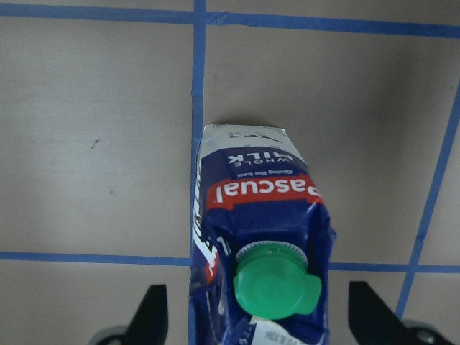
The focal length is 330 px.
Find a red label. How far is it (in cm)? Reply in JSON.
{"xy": [228, 193], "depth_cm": 15.0}
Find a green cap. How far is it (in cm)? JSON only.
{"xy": [275, 289], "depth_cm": 13.4}
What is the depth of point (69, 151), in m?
0.312
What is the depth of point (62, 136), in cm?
30.7
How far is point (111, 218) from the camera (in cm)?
33.8
